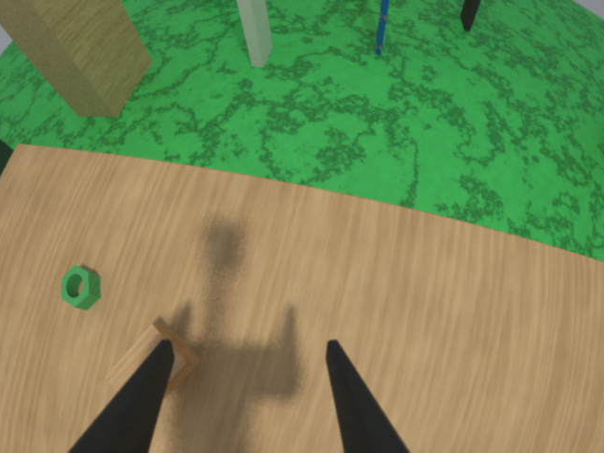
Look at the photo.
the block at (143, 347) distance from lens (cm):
20.8
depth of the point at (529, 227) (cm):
118.8
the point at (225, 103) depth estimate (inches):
58.0
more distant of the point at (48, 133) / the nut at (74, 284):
point at (48, 133)
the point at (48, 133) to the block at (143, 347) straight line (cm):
216.3
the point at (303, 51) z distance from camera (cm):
160.4
